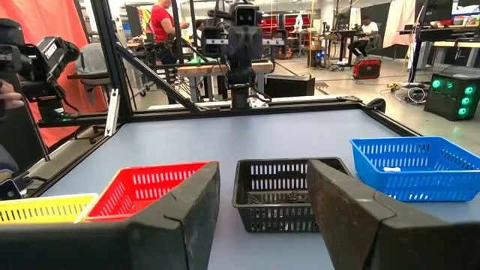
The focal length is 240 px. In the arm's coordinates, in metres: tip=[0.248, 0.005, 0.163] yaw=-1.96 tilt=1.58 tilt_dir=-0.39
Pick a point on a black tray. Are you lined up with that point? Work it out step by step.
Black tray: at (279, 196)
Spot straight below the gripper: below the image
Gap right in the image ≈ 0.044 m
Gap up in the image ≈ 0.219 m
Image right, in the arm's axes = (cos(yaw), sin(yaw)) = (cos(-1.96), sin(-1.96)) = (-0.379, -0.925)
Image up, in the arm's axes = (-sin(yaw), cos(yaw)) = (0.925, -0.379)
Move = gap right × image right + gap up × image up = 0.044 × (-0.379, -0.925) + 0.219 × (0.925, -0.379) = (0.186, -0.124) m
Goal = tip + move = (0.248, 0.005) + (0.186, -0.124) = (0.434, -0.119) m
Distance to move = √(0.186² + (-0.124)²) = 0.224 m
Lined up (within 0.02 m)? 0.224 ≥ 0.02, so no
